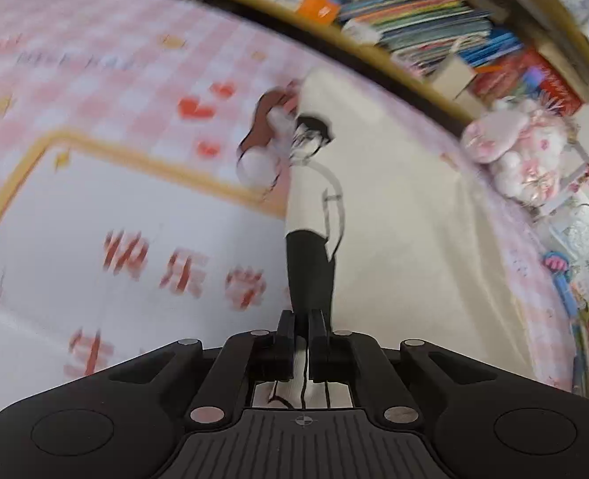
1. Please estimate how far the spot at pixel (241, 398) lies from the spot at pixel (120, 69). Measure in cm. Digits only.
31
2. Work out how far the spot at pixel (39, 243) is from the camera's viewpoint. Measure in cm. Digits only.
15
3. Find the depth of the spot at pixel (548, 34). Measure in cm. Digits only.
40
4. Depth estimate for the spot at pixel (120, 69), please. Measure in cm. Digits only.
25
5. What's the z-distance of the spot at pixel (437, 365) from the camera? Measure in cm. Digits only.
8
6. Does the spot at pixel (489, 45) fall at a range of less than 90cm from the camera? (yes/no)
Yes.
